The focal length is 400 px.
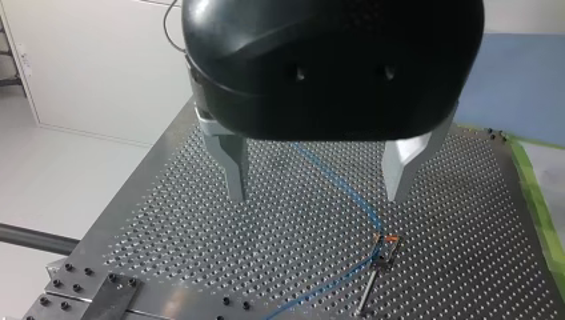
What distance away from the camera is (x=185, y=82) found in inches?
66.33

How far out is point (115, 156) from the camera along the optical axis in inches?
74.32

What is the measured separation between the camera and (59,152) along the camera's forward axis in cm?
187.1

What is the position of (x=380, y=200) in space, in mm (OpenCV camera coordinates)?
(187, 56, 809)

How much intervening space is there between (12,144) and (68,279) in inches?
64.11

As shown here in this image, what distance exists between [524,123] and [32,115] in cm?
217.1

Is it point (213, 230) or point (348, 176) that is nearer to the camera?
point (213, 230)

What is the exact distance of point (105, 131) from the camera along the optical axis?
6.375 ft

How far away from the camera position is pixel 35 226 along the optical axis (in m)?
1.530

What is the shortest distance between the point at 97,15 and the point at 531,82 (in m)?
1.509

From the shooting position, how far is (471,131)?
1.065 metres

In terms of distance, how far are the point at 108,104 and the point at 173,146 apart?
1.148 metres

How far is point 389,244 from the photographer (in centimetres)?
53.2

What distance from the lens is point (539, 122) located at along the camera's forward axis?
3.507 feet

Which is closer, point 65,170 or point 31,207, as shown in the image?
point 31,207

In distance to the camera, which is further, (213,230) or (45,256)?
(45,256)

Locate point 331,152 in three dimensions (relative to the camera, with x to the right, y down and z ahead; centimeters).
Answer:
(10.0, -4.6, 92.0)
